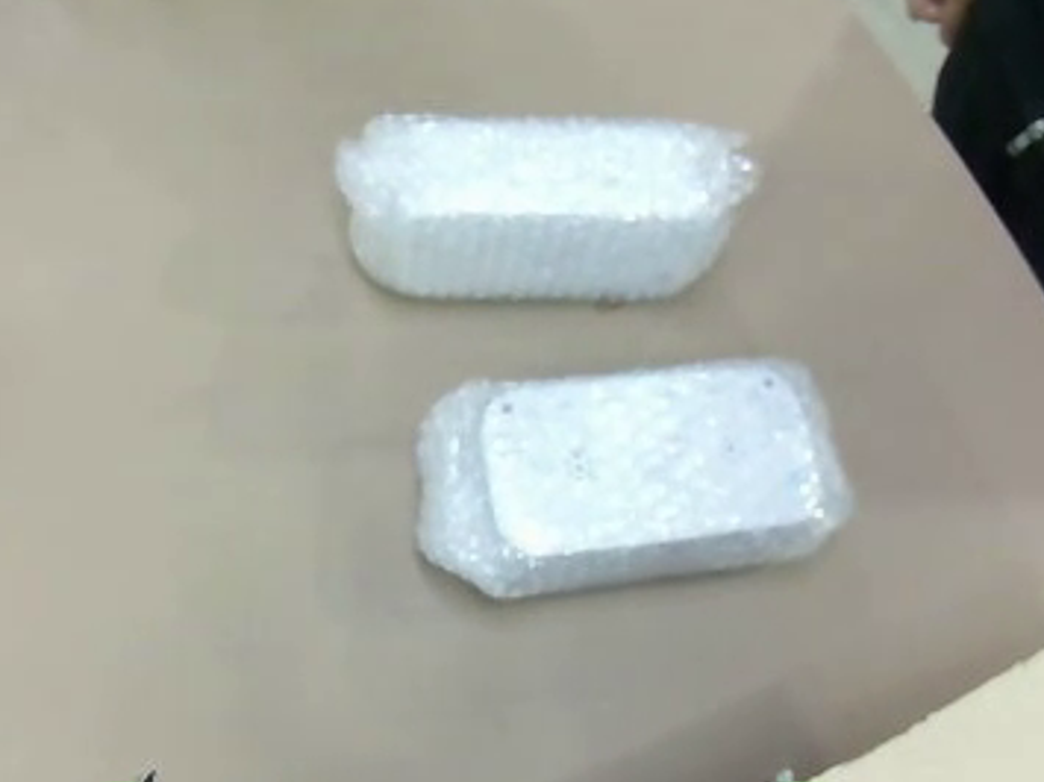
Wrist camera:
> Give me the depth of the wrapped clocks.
16.5 inches
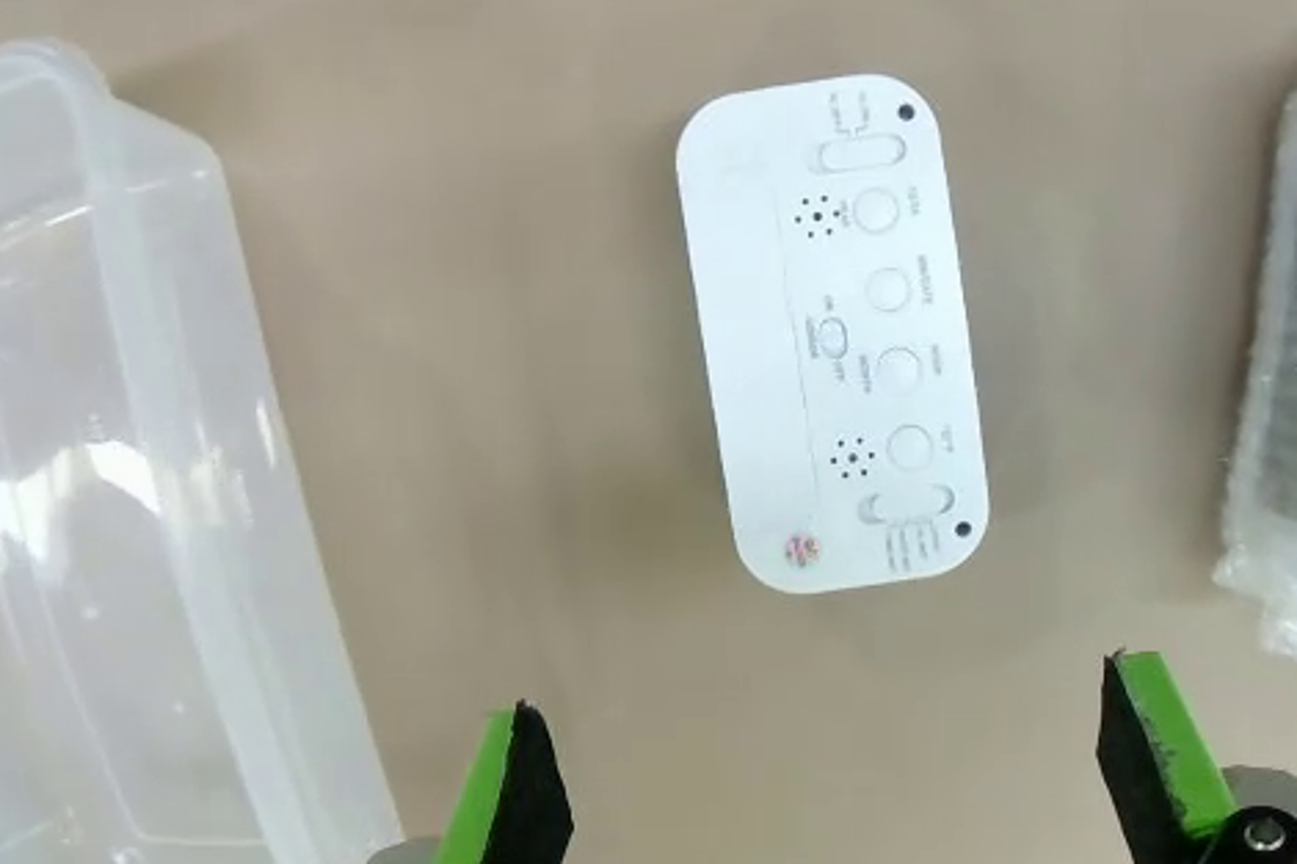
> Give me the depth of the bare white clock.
10.3 inches
